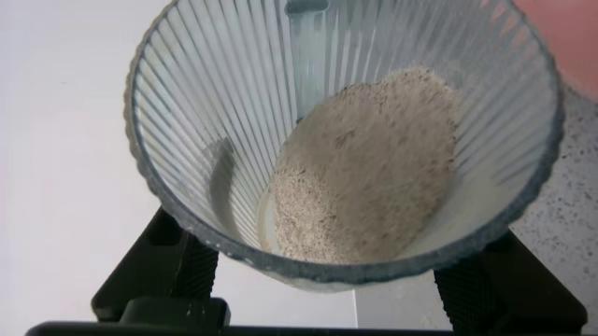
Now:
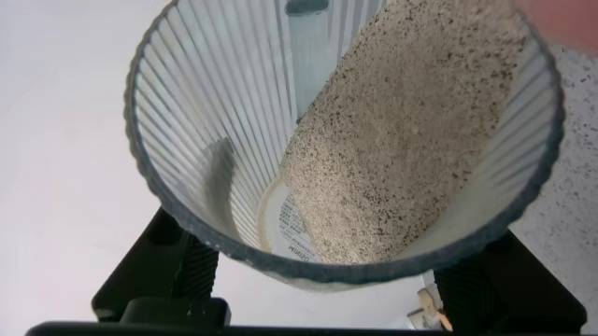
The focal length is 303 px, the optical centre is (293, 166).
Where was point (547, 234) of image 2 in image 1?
hidden
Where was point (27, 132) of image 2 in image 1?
out of view
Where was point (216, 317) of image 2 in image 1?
on the gripper
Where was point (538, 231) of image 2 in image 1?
hidden
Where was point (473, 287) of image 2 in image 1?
on the gripper
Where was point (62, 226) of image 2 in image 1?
out of view
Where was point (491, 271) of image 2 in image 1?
on the gripper
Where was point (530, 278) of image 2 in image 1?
on the gripper
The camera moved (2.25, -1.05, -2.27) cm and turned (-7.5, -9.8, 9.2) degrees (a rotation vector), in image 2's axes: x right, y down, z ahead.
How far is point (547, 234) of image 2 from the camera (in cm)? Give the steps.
In image 1: hidden, so can't triangulate
Depth ≈ 27.2 cm
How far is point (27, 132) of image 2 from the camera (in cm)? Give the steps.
In image 1: out of view, so can't triangulate
Depth ≈ 37.3 cm
